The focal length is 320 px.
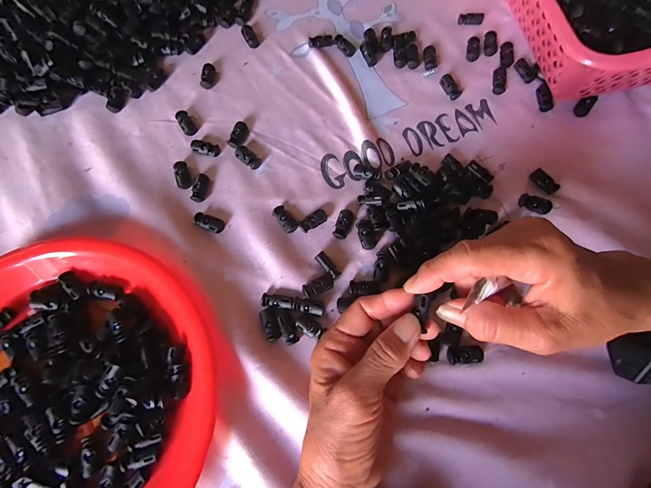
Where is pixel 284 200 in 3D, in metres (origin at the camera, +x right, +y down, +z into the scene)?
(-0.041, -0.043, 0.317)

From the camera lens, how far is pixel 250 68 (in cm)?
36.6

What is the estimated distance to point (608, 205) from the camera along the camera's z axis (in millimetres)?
310

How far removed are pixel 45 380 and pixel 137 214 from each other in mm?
150

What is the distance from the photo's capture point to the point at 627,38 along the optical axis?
30.3cm

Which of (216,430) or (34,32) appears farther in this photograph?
(34,32)

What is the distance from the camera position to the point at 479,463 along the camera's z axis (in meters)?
0.247

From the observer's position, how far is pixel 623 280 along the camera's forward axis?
199mm

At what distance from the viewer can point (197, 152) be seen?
330 millimetres

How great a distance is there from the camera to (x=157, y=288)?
0.281 m

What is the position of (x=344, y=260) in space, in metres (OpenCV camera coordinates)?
(0.018, 0.015, 0.301)

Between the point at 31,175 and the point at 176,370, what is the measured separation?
251mm

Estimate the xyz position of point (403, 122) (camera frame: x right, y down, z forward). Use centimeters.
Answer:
(8.3, -13.1, 34.5)

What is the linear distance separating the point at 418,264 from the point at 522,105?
217 millimetres

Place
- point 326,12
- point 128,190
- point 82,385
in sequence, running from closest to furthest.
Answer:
point 82,385, point 128,190, point 326,12

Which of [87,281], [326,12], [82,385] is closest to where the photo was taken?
[82,385]

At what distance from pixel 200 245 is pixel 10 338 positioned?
0.554ft

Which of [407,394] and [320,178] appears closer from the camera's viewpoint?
[407,394]

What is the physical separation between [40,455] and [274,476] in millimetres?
176

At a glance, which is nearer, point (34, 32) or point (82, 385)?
point (82, 385)

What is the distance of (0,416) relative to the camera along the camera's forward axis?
9.90 inches

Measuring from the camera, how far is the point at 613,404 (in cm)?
25.7

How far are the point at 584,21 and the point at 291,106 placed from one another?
0.292 meters
